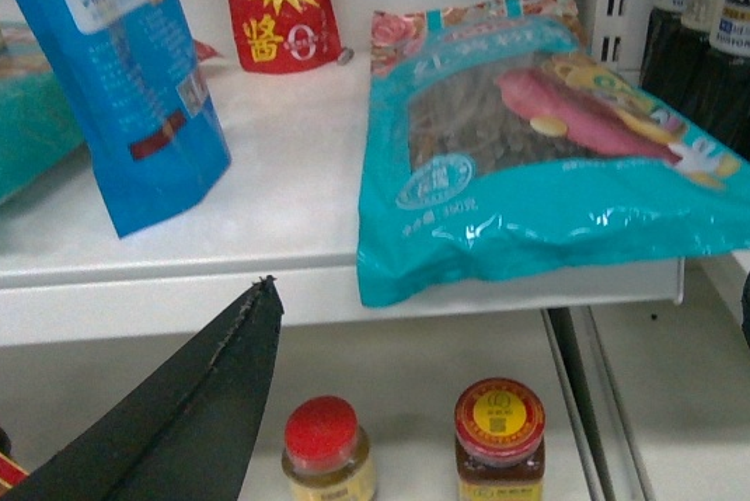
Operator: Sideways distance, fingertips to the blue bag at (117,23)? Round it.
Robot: left by 7 inches
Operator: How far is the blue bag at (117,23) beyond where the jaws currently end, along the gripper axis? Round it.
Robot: 8 inches
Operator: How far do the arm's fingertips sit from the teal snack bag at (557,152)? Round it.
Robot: 8 inches
